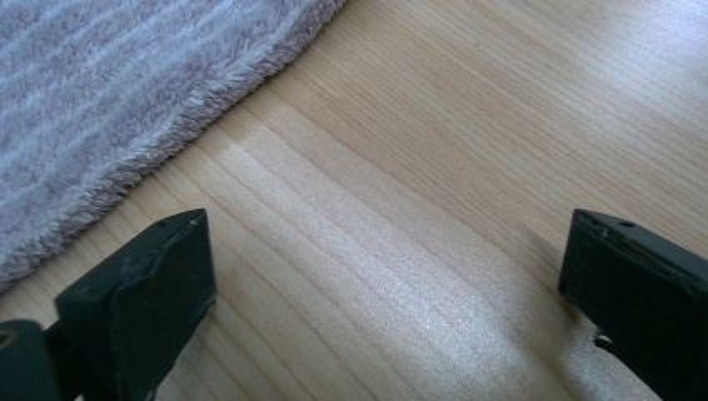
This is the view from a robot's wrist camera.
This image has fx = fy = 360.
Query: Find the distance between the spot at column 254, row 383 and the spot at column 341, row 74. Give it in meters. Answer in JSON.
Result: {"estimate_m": 0.100}
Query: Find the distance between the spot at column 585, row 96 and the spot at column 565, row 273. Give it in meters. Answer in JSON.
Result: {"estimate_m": 0.070}
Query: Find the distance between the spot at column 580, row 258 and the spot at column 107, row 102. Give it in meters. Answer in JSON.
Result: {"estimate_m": 0.140}
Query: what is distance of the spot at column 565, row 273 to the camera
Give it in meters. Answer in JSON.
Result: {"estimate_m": 0.089}
